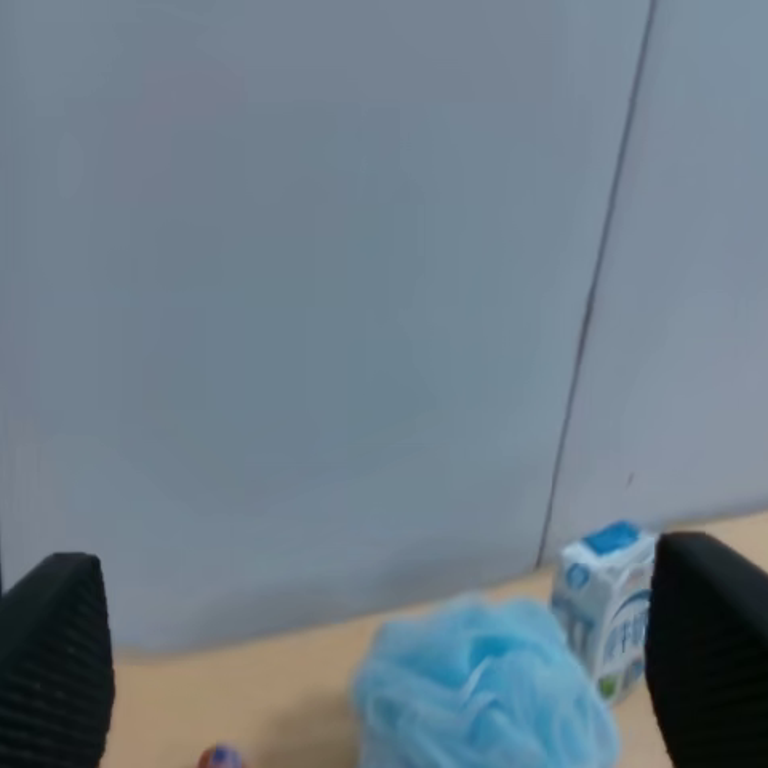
Would the gripper still be short of the sponge at (484,698) after advancing 60 cm in the direction it points?

no

How far do I shift left or right to line up with the sponge at (484,698)? Measure in centimeters.

6.1 cm to the right

Please report the up or down distance, in the wrist camera image, between the gripper's pointing line and the sponge at (484,698). Measure in centimeters.

24.3 cm down

